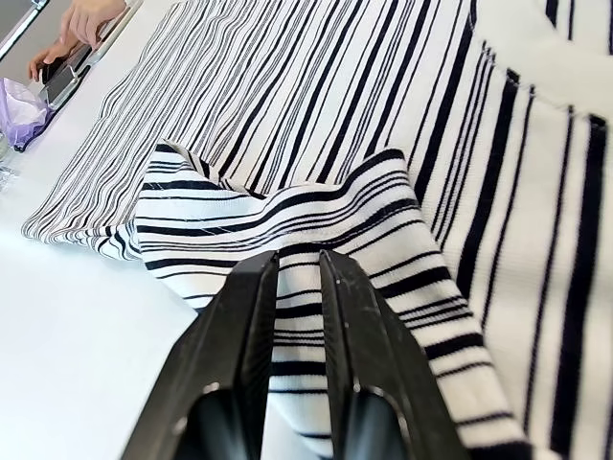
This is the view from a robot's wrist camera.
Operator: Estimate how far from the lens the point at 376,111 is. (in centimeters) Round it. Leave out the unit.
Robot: 14
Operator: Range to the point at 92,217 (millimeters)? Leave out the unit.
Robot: 246
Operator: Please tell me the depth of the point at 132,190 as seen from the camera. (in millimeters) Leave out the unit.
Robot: 233
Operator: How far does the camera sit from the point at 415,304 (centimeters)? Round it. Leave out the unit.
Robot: 9
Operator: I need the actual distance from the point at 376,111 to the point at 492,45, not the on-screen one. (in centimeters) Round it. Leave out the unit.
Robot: 6
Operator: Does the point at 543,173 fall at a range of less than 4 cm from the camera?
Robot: no
